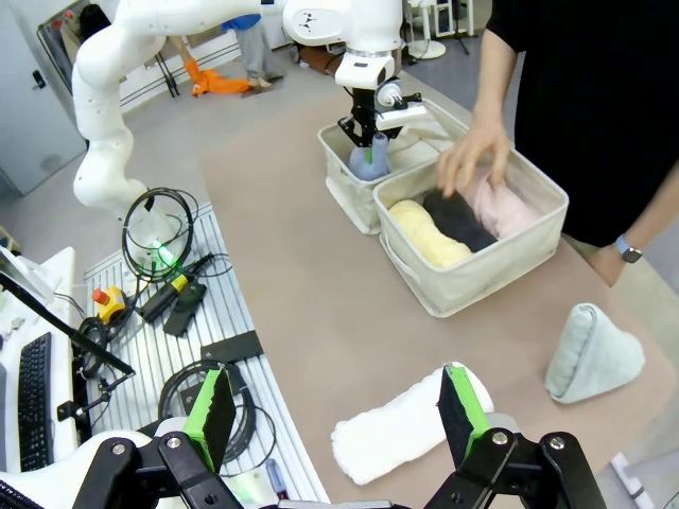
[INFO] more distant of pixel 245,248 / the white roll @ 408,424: pixel 245,248
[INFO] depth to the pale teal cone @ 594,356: 16.0 inches
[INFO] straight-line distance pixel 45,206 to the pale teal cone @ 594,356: 164.1 inches
